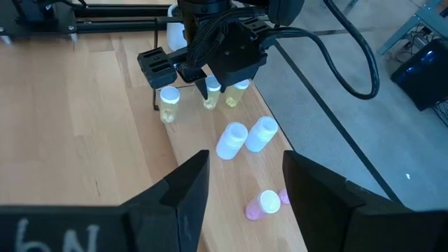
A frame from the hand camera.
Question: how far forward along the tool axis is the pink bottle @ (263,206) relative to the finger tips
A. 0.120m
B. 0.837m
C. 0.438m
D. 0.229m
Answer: A. 0.120m

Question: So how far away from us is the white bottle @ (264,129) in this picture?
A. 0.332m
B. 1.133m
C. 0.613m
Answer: A. 0.332m

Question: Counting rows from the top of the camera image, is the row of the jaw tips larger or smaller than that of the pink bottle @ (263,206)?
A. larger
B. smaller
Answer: B. smaller

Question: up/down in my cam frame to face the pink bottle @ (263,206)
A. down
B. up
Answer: A. down

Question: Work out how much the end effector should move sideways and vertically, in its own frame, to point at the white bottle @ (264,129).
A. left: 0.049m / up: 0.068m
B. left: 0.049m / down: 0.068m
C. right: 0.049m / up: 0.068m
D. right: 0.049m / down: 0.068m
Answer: D. right: 0.049m / down: 0.068m

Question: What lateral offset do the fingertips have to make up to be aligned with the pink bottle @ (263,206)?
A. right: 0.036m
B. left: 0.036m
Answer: A. right: 0.036m

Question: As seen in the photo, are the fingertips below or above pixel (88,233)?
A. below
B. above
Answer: B. above

